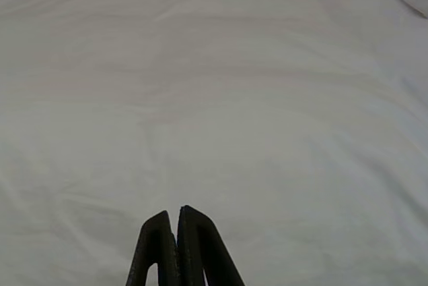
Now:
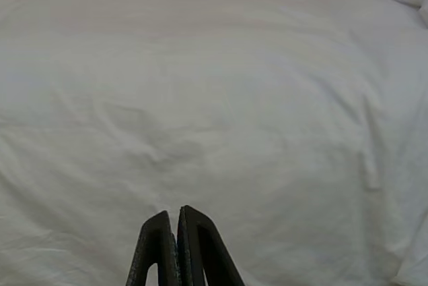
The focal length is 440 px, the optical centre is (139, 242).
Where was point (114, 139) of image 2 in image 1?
[83, 253]
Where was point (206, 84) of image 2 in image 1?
[214, 173]
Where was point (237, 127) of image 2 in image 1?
[259, 237]
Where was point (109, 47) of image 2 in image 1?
[78, 114]
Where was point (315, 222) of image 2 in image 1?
out of view
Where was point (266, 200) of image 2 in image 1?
out of view
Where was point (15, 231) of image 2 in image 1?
out of view
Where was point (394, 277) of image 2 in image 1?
out of view
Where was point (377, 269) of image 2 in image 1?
out of view
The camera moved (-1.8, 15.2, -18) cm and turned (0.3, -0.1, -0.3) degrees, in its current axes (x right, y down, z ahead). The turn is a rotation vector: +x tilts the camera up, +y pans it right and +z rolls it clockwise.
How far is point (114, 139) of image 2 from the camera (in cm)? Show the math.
Same point in image 1: (83, 253)
Lens distortion: small
Without the rotation = (83, 253) rotated by (-0.3, 0.1, 0.3) degrees = (84, 255)
Shift in y = 255 - 139 = 116 px
Pixels from centre = 255 - 242 = 13 px
Depth = (focal length * move down - pixels from centre * move ahead) / shift = (440 * 15.2 - 13 * (-18)) / 116 = (6688 - (-234)) / 116 = 6922 / 116 = 59.7 cm
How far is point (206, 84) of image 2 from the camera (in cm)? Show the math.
Same point in image 1: (214, 173)
Lens distortion: small
Without the rotation = (214, 173) rotated by (-0.3, 0.1, 0.3) degrees = (215, 176)
Shift in y = 176 - 84 = 92 px
Pixels from centre = 176 - 242 = -66 px
Depth = (focal length * move down - pixels from centre * move ahead) / shift = (440 * 15.2 - (-66) * (-18)) / 92 = (6688 - 1188) / 92 = 5500 / 92 = 59.8 cm
